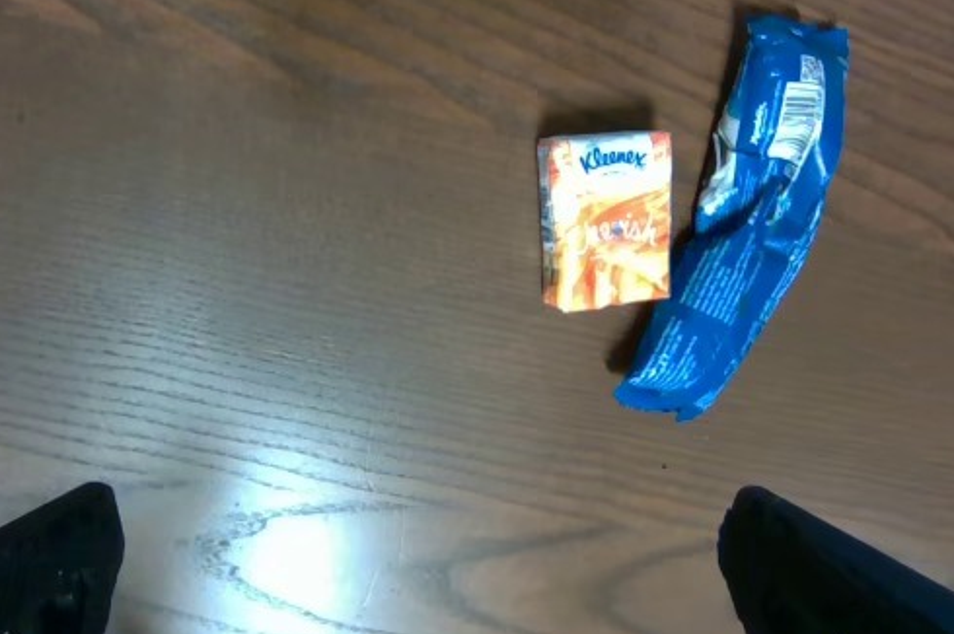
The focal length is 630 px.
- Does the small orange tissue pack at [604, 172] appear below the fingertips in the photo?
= No.
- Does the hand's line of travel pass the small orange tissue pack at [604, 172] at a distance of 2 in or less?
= No.
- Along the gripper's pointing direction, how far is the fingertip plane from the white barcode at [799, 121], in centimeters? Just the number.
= 20.8
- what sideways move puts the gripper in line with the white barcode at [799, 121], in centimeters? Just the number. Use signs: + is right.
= +16.6
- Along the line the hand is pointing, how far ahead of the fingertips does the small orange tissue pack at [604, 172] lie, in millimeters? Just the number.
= 186
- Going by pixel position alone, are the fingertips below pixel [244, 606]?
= No.
